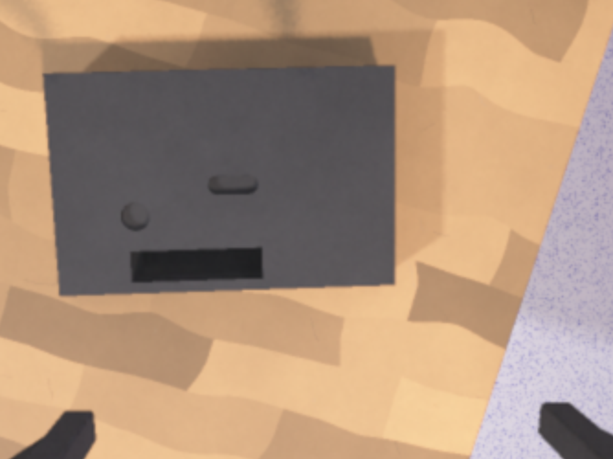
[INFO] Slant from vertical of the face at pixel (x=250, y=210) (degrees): 90°
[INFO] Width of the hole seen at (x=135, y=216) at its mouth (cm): 1.6 cm
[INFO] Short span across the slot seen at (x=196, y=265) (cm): 1.8 cm
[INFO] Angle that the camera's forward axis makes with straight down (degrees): 6°
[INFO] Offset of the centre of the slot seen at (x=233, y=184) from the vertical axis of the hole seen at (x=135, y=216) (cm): 5.8 cm
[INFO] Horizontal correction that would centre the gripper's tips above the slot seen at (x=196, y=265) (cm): 5.2 cm
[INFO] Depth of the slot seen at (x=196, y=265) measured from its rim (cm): 3.3 cm
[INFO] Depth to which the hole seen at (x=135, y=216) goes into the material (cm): 0.4 cm
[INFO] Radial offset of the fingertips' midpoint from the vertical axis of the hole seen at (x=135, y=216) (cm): 9.5 cm
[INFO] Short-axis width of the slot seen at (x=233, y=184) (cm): 1.1 cm
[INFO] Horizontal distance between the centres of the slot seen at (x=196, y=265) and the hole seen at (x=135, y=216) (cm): 4.4 cm
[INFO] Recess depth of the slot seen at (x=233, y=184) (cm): 0.5 cm
